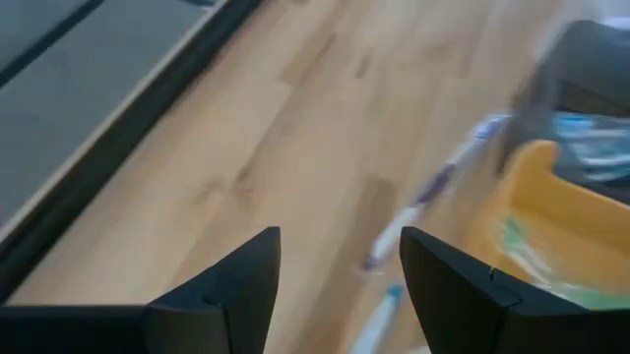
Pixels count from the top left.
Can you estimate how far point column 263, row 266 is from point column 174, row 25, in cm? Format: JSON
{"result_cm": 36.4}
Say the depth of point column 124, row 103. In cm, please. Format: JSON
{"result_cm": 28.7}
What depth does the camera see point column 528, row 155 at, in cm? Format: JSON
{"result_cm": 20.6}
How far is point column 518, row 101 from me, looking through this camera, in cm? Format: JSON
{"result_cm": 32.2}
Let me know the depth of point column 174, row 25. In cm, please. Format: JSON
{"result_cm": 35.1}
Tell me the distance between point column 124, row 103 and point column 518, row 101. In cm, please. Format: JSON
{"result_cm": 38.2}
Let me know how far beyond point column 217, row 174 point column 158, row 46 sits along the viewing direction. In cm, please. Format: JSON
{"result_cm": 5.9}
